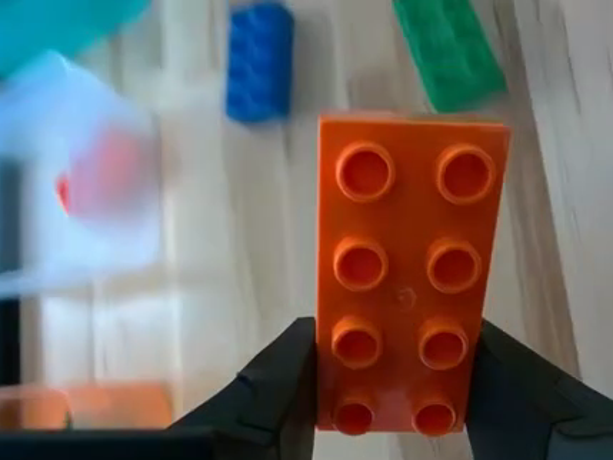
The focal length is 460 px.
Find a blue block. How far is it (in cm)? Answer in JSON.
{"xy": [259, 83], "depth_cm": 24.8}
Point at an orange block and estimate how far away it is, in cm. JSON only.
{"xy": [410, 179], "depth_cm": 7.6}
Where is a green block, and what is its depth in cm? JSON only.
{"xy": [462, 76], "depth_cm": 19.4}
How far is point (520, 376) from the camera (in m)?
0.075
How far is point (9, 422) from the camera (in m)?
0.355
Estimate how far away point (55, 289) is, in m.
0.348
